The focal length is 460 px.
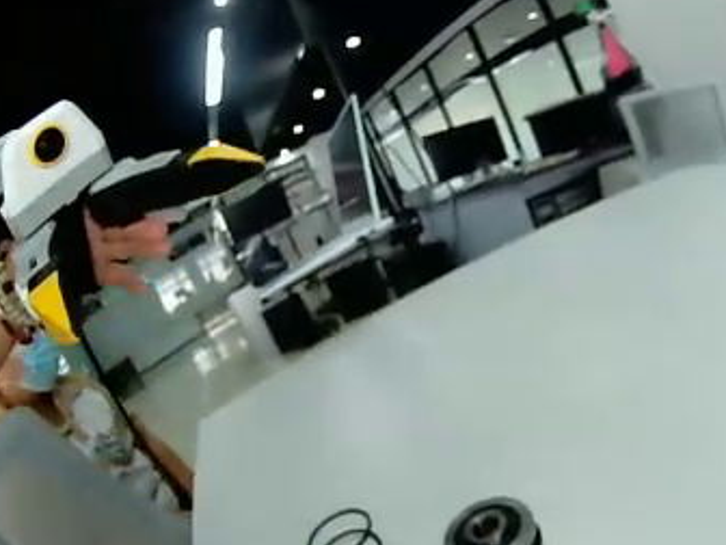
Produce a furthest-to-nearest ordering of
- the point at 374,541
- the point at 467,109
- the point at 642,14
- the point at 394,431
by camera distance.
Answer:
the point at 467,109 → the point at 642,14 → the point at 394,431 → the point at 374,541

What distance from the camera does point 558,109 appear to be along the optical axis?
3204 mm

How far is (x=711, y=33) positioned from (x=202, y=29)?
3274 millimetres

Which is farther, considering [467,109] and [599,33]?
[467,109]

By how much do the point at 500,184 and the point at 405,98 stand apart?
128.18 inches

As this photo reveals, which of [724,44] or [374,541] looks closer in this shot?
[374,541]

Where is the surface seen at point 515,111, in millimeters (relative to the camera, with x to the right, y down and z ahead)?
(1280, -1517, 3834)

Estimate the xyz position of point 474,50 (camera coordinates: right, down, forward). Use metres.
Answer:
(0.902, -2.151, 3.916)

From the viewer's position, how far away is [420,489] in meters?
0.24

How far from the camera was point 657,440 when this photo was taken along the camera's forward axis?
0.18m

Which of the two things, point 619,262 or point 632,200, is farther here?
point 632,200

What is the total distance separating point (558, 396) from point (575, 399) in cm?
1.3

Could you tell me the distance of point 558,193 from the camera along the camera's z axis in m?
2.12

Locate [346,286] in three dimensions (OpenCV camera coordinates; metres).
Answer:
(-0.151, 0.128, 4.262)

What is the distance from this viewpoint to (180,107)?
3935 millimetres

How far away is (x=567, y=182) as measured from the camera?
211.5 cm

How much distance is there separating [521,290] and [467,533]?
1.225 ft

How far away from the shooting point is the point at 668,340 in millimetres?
264

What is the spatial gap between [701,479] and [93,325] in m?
5.84

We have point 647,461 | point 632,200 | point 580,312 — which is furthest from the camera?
point 632,200

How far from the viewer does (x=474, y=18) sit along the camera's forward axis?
3620 millimetres

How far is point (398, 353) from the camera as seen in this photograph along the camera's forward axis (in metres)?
0.48

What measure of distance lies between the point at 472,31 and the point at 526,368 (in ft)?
14.10
